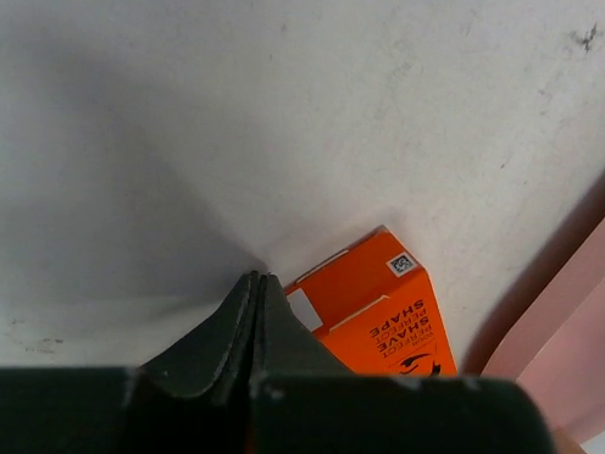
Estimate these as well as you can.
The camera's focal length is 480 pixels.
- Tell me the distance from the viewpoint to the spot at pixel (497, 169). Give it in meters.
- Roughly 0.170 meters.
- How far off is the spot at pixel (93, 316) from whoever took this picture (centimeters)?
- 13.3 centimeters or so.
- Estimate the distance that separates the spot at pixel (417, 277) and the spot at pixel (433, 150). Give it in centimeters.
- That's roughly 4.0 centimeters.
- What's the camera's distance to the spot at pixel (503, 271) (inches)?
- It's 8.2 inches away.
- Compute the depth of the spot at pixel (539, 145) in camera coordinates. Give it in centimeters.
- Its depth is about 17.2 centimeters.
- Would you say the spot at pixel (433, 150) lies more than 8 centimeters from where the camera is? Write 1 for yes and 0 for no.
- 1
